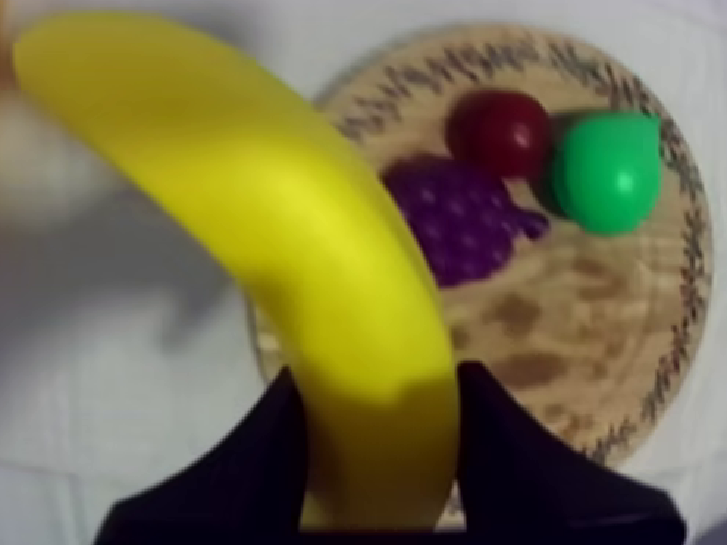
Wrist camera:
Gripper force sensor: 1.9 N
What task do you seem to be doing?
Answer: Moving toy fruit to or from a board
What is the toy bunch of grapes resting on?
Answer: The purple grapes are on a round wooden board with a patterned rim.
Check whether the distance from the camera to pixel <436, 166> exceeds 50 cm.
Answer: no
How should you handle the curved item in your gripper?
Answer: Hold it firmly but gently, without squeezing hard
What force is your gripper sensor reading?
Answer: 1.9 N
